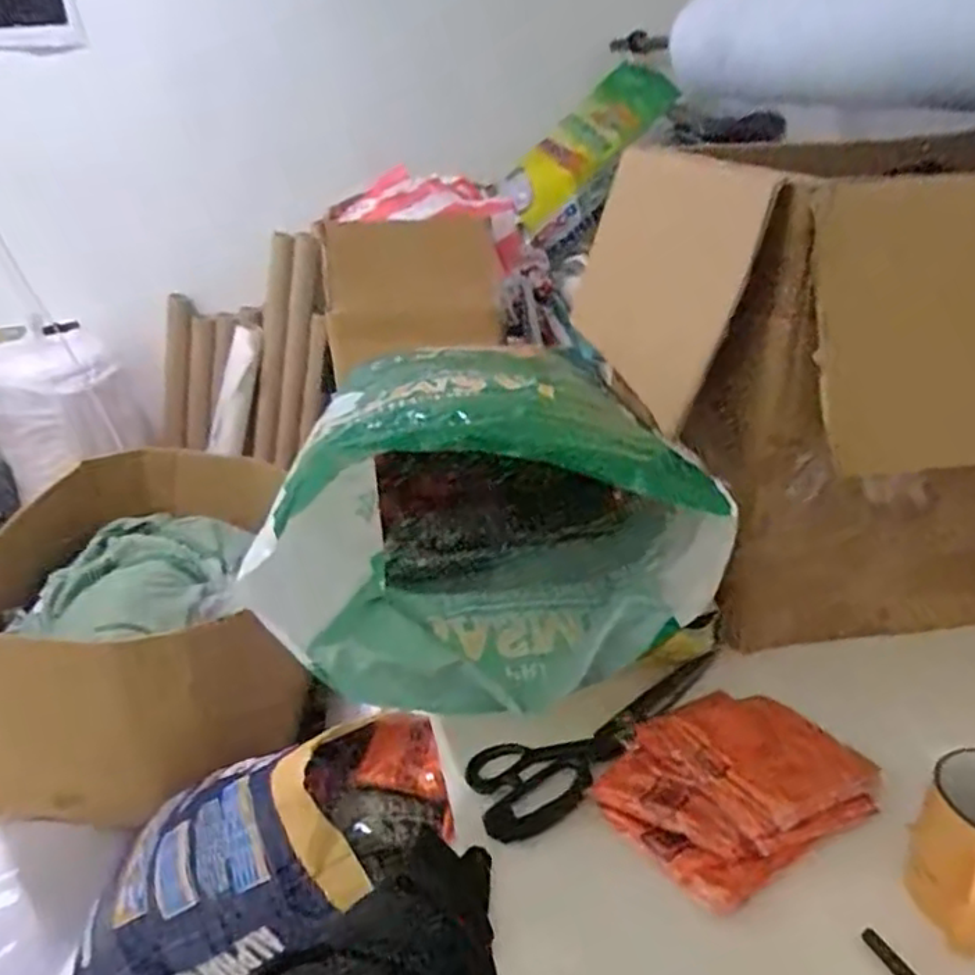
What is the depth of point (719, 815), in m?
0.575
